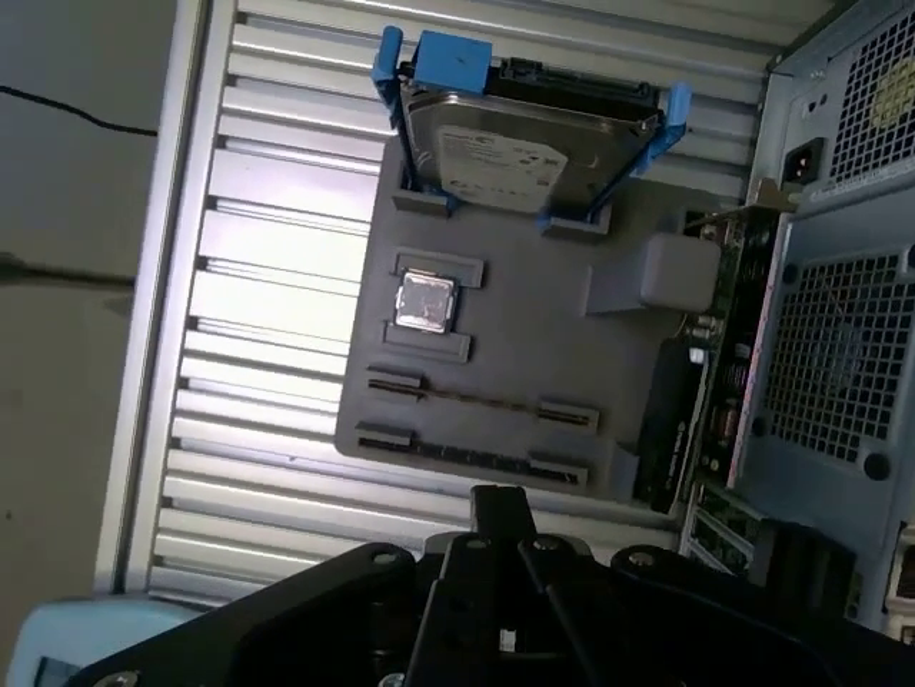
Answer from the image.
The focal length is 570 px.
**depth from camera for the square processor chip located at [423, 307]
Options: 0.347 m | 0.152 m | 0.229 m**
0.347 m

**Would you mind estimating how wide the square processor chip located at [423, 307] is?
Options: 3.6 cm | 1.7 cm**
3.6 cm

